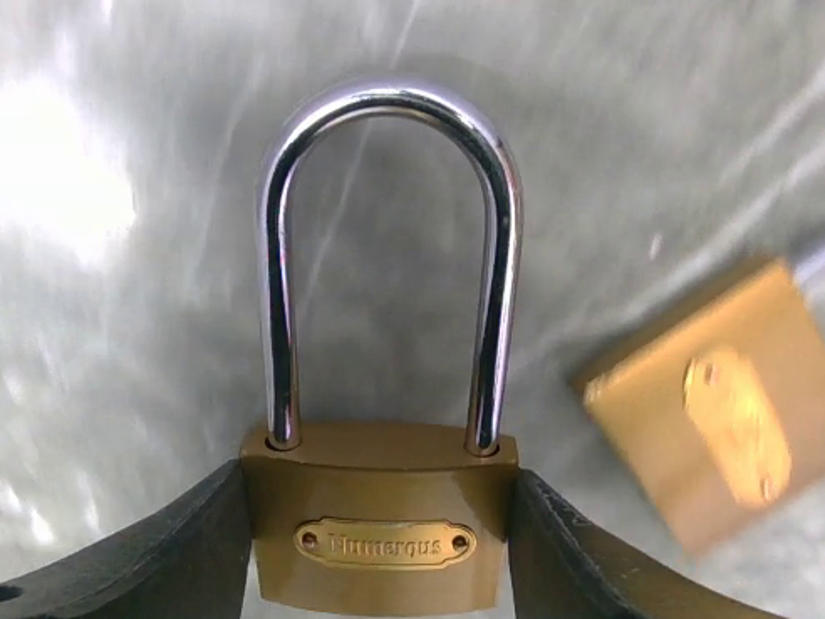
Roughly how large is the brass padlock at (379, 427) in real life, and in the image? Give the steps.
Physical span ≈ 10.4 cm
Edges: (377, 615), (385, 81)
Apparent span = sqrt((385 - 377)^2 + (615 - 81)^2) = 534 px
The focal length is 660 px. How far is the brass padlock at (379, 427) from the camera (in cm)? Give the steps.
Depth = focal length * physical span / apparent span = 660 * 10.4 / 534 = 12.9 cm
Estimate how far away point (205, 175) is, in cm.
12.0
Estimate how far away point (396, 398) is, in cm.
15.0
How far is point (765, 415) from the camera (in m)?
0.149
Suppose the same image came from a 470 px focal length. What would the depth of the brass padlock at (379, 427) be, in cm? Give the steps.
Depth = focal length * physical span / apparent span = 470 * 10.4 / 534 = 9.2 cm
